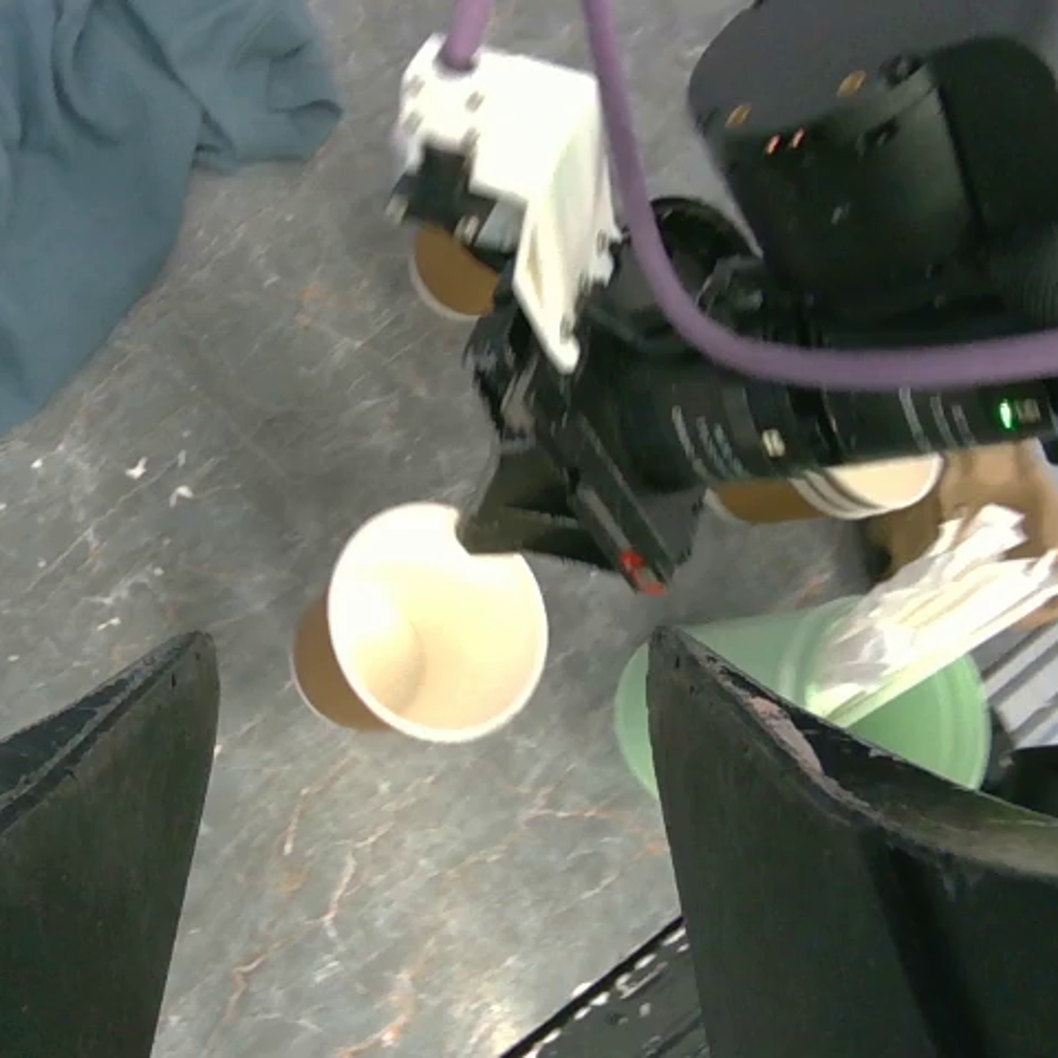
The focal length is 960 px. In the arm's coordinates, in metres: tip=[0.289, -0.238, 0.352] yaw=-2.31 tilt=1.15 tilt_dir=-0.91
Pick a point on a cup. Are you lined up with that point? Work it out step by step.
Cup: at (422, 638)
Where the gripper would land, going straight down: (190, 725)
Error right in the image ≈ 0.073 m
Error up in the image ≈ 0.030 m
Image right, in the arm's axes = (cos(yaw), sin(yaw)) = (cos(-2.31), sin(-2.31)) = (-0.674, -0.739)
Image up, in the arm's axes = (-sin(yaw), cos(yaw)) = (0.739, -0.674)
Move = error right * image right + error up * image up = 0.073 * (-0.674, -0.739) + 0.030 * (0.739, -0.674) = (-0.027, -0.074) m
Goal = tip + move = (0.289, -0.238) + (-0.027, -0.074) = (0.262, -0.312) m
Length of the move = sqrt((-0.027)^2 + (-0.074)^2) = 0.079 m
Lined up (within 0.02 m)? 0.079 >= 0.02, so no
